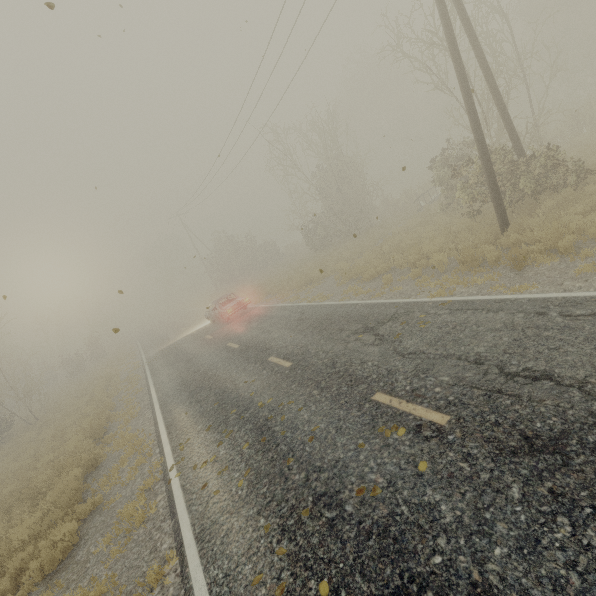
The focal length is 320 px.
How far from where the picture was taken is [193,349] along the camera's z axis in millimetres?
17330

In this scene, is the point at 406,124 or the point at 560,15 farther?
the point at 406,124

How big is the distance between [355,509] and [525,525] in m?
1.78

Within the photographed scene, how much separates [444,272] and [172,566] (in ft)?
32.0

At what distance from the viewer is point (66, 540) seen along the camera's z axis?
6550mm

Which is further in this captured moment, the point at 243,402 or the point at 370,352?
the point at 243,402

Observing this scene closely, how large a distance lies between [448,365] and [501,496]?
2.47m

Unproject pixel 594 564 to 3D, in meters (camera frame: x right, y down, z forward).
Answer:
(2.27, 2.04, 2.44)

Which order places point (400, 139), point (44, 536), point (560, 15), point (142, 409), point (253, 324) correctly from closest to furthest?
point (44, 536) < point (142, 409) < point (253, 324) < point (560, 15) < point (400, 139)

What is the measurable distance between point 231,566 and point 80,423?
47.8 feet

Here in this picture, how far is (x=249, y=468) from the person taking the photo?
5.68 meters

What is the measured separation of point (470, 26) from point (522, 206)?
6060 mm

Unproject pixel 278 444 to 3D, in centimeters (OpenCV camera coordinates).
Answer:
(-35, 267, 587)

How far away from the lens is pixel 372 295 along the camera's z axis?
1132 centimetres

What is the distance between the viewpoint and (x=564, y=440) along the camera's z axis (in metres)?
3.36

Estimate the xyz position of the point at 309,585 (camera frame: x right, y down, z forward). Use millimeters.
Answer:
(125, 3047, 3415)

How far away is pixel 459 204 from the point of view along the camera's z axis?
17.0 m

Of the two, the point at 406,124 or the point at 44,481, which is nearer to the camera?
the point at 44,481

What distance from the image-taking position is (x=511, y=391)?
14.1 feet

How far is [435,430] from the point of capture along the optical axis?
4.33m

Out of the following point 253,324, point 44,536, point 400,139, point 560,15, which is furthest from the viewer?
point 400,139
